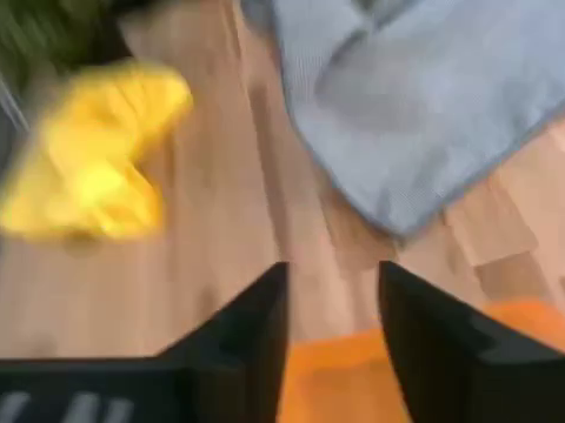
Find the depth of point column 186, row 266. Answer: The depth is 336 mm.
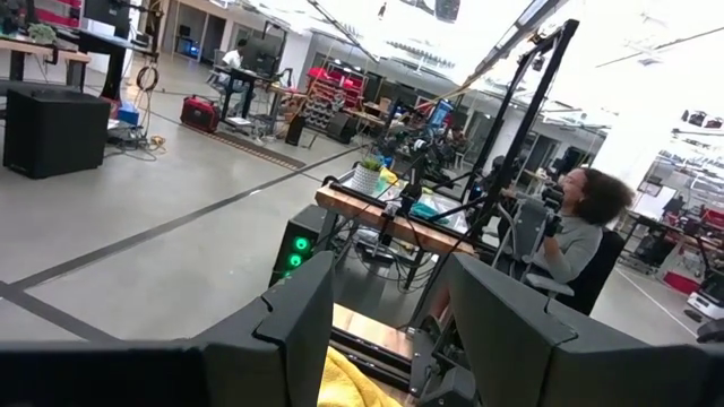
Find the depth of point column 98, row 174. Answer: The depth is 2861 mm.
